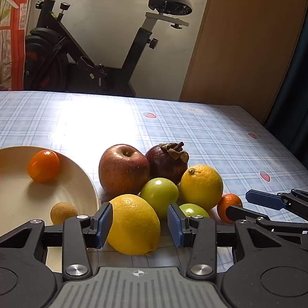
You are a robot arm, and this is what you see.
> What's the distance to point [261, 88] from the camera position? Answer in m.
0.621 m
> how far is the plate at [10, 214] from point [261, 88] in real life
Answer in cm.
73.3 cm
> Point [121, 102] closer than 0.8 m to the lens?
Yes
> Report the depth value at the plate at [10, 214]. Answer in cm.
19.4 cm
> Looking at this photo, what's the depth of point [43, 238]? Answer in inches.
3.3 in
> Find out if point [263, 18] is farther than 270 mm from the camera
Yes
